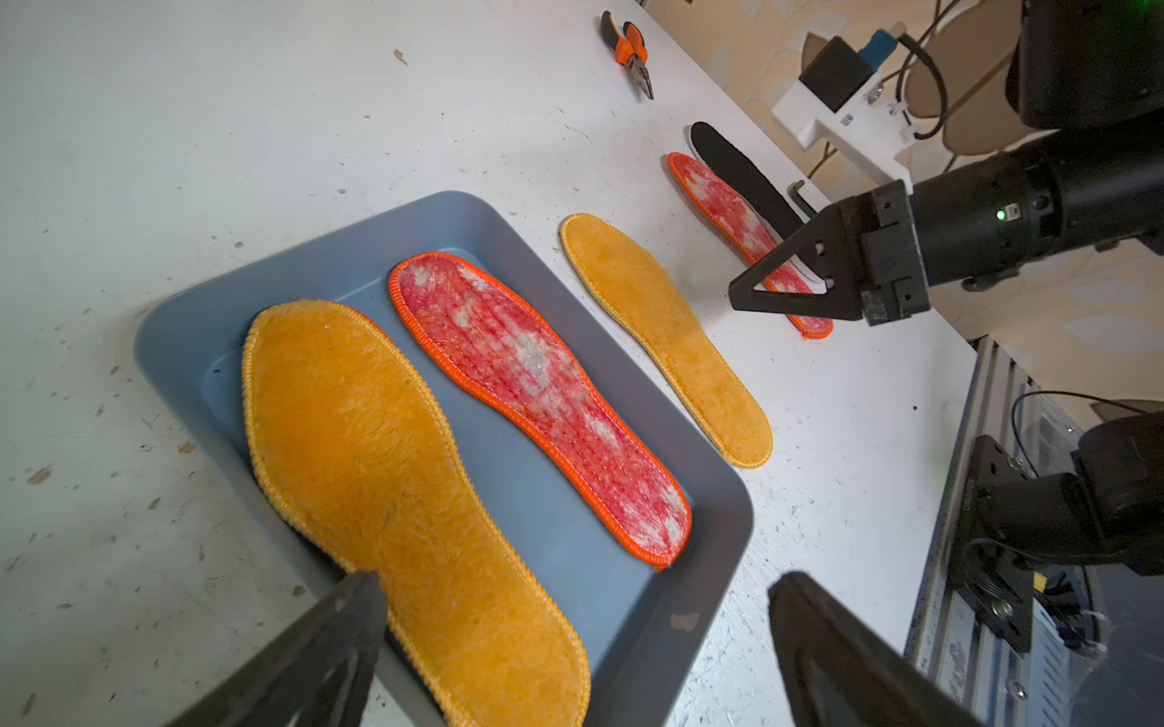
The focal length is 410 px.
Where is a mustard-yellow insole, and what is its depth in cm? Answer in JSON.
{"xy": [624, 276], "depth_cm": 33.6}
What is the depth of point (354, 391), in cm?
20.1
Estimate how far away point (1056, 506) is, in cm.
31.3
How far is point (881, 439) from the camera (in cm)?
37.0
